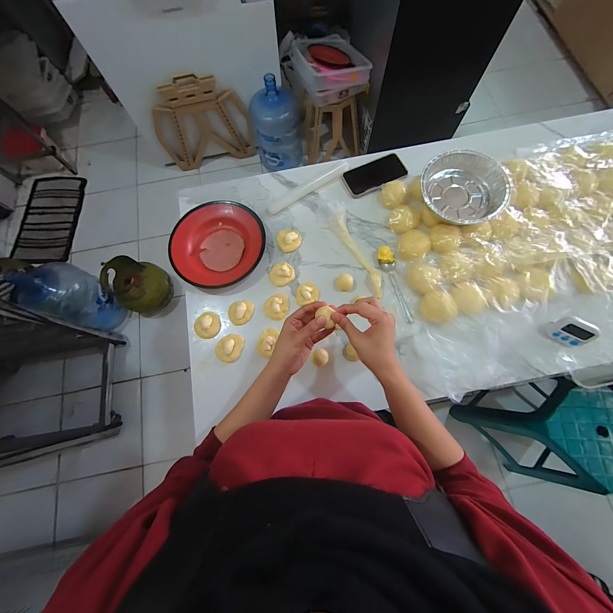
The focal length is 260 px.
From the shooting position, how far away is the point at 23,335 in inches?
46.46

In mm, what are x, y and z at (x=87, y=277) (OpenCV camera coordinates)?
(-994, -132, 1199)

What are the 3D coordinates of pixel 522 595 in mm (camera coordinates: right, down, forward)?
(128, 171, 156)

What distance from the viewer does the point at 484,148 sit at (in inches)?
26.43

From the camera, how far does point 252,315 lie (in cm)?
57.1

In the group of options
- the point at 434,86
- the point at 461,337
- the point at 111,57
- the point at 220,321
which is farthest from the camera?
the point at 434,86

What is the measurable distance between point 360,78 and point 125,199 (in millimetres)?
1511

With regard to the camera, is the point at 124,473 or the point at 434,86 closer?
the point at 124,473

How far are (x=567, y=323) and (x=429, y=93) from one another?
152.9cm

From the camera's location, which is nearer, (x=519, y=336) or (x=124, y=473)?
(x=519, y=336)

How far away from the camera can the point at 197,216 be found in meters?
0.607

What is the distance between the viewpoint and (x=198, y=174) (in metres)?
1.756

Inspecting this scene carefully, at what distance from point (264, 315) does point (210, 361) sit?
14.4 centimetres

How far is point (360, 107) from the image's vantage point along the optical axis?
57.29 inches

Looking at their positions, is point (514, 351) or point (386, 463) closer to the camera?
point (386, 463)

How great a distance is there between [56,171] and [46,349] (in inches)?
48.52

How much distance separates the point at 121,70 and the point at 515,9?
5.551 ft

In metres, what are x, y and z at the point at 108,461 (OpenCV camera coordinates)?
(-0.938, 0.734, 1.252)

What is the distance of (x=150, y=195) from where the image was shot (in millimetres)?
1670

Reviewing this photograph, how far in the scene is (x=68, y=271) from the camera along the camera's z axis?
118.0cm

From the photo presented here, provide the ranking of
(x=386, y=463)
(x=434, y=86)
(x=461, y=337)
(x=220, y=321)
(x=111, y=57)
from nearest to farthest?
1. (x=386, y=463)
2. (x=461, y=337)
3. (x=220, y=321)
4. (x=111, y=57)
5. (x=434, y=86)

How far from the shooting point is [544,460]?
1090 millimetres

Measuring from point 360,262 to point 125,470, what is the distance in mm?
1473
